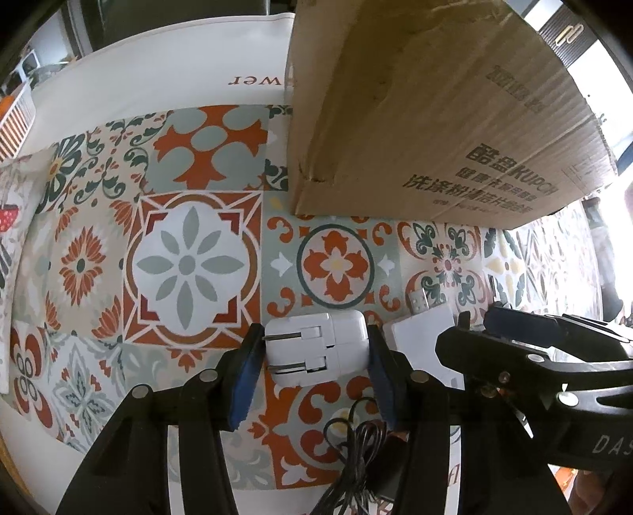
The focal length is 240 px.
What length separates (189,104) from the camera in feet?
0.53

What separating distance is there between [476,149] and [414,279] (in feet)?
0.34

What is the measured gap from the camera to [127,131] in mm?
143

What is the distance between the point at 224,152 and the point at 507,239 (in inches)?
11.10

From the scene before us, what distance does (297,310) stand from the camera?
0.14m

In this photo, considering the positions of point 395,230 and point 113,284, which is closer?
point 113,284

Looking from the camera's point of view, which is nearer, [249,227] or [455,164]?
[455,164]

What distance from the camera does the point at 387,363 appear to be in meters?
0.09

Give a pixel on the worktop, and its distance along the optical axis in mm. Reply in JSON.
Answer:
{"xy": [198, 262], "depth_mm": 136}

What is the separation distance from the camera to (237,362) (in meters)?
0.09

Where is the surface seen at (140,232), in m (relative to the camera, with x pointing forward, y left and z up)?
(0.131, 0.115, 0.024)

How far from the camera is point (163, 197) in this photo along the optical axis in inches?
5.48

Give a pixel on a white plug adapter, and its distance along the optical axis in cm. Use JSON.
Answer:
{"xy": [317, 349], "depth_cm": 9.6}

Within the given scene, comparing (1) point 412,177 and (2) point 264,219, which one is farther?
(2) point 264,219

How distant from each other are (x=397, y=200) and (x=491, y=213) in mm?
92

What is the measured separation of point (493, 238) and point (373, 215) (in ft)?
0.48

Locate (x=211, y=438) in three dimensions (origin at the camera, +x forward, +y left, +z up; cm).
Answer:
(4.9, 2.7, -4.5)

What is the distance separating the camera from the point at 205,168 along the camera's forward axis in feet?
0.49

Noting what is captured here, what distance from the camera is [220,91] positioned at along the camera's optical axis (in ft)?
0.56
